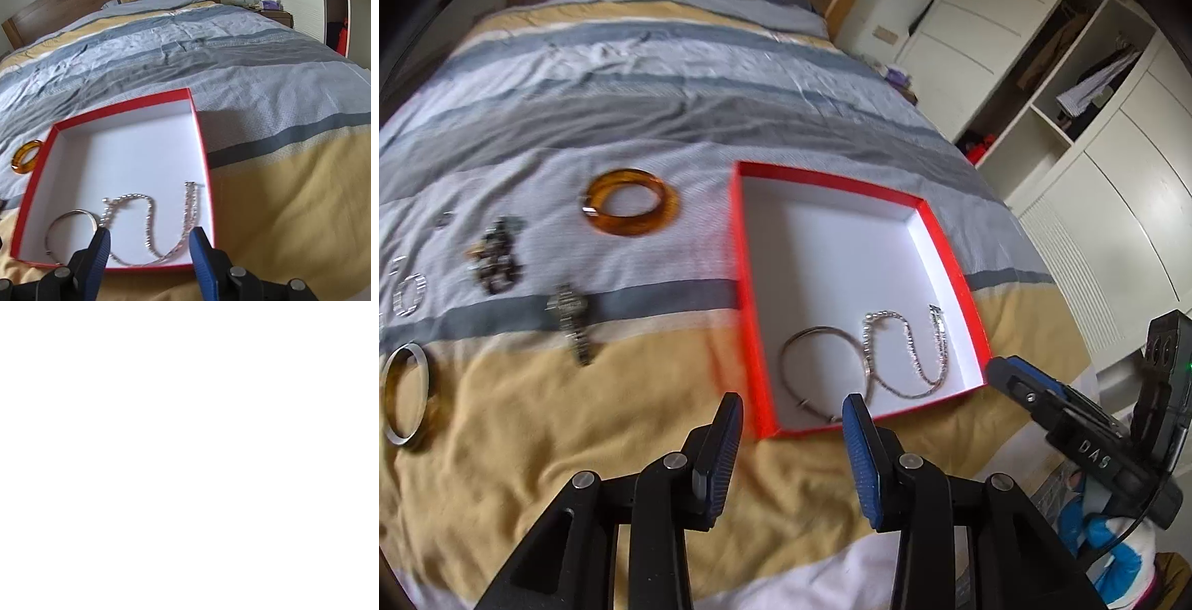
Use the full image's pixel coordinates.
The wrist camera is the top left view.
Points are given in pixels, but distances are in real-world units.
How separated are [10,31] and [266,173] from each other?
2.212 metres

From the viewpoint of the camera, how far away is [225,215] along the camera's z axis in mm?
183

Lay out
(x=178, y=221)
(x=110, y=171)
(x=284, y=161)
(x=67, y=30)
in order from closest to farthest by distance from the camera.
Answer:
(x=178, y=221)
(x=284, y=161)
(x=110, y=171)
(x=67, y=30)

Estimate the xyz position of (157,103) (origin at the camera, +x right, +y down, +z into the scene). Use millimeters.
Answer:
(-35, -63, 272)

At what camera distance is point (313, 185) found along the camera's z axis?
7.21 inches

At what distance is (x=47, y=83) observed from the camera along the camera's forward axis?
55.6 cm

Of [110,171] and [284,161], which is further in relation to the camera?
[110,171]

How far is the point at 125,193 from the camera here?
21.8 cm

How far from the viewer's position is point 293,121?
246 millimetres

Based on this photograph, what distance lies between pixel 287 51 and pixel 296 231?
0.430 meters

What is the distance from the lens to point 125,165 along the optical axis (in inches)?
9.59

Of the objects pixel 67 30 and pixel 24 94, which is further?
pixel 67 30

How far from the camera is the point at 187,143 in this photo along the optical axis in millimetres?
251

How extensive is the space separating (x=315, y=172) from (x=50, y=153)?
33.2cm

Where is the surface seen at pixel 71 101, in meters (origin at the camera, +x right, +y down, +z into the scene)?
(-0.243, -0.114, 0.406)

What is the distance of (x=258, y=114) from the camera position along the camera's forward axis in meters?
0.268

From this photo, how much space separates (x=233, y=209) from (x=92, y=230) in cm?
14.3

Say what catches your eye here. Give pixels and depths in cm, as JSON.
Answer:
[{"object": "bed", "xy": [306, 90], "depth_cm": 29.1}]
